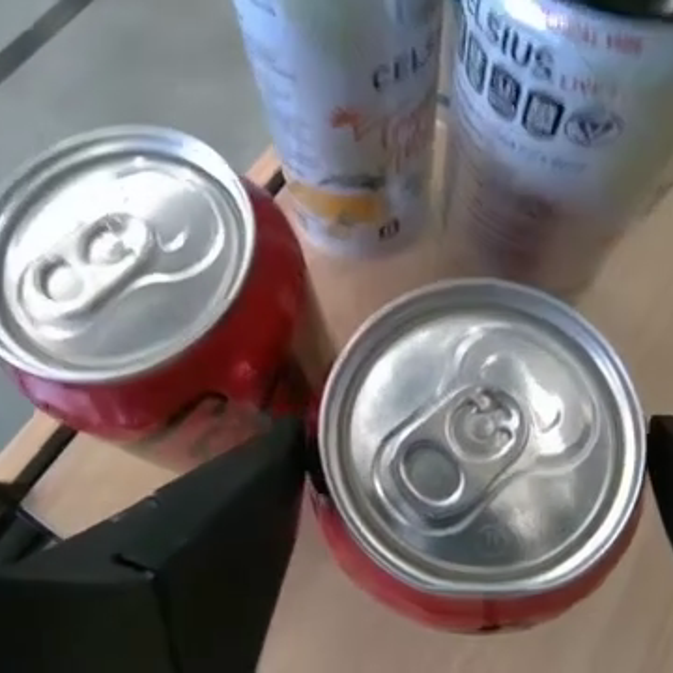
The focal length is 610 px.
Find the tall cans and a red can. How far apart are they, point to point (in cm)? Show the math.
Tall cans: at (591, 94), depth ≈ 10.4 cm
Red can: at (479, 449), depth ≈ 8.9 cm
Offset in the image plane ≈ 6.2 cm
Depth offset = 10.4 - 8.9 = 1.5 cm
Total distance = √(offset in the image plane² + depth offset²) = √(6.2² + 1.5²) = 6.4 cm
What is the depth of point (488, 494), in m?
0.088
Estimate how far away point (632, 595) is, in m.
0.241
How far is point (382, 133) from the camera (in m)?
0.176
